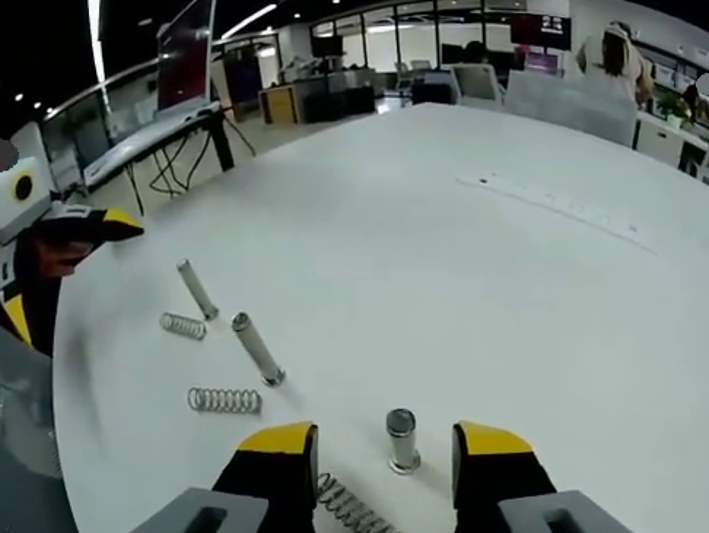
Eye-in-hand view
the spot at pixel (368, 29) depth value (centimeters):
488.0
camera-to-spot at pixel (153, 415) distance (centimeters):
17.4
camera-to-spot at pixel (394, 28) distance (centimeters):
467.9
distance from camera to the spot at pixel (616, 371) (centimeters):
14.5
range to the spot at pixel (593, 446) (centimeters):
11.4
